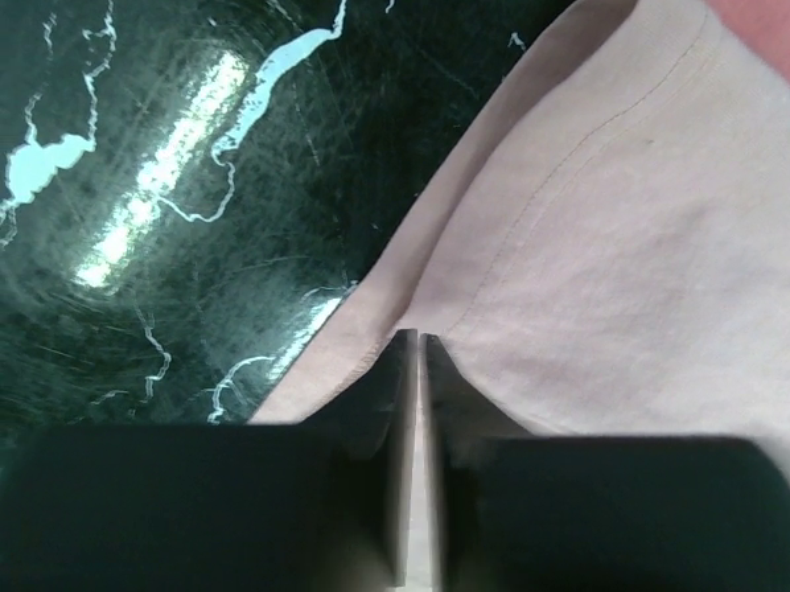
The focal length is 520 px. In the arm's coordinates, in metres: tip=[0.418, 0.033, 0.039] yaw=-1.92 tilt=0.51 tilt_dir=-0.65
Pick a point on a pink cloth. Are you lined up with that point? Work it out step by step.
Pink cloth: pixel (782, 5)
Going straight down, the gripper lands at: (407, 312)
Error right in the picture ~ 0.102 m
Error up in the picture ~ 0.092 m
Picture right, in the arm's axes = (cos(yaw), sin(yaw)) = (cos(-1.92), sin(-1.92)) = (-0.342, -0.940)
Picture up, in the arm's axes = (-sin(yaw), cos(yaw)) = (0.940, -0.342)
Move = error right * picture right + error up * picture up = 0.102 * (-0.342, -0.940) + 0.092 * (0.940, -0.342) = (0.052, -0.127) m
Goal = tip + move = (0.418, 0.033) + (0.052, -0.127) = (0.470, -0.094) m
Length of the move = sqrt(0.052**2 + (-0.127)**2) = 0.137 m
Lined up (within 0.02 m)? 0.137 >= 0.02, so no
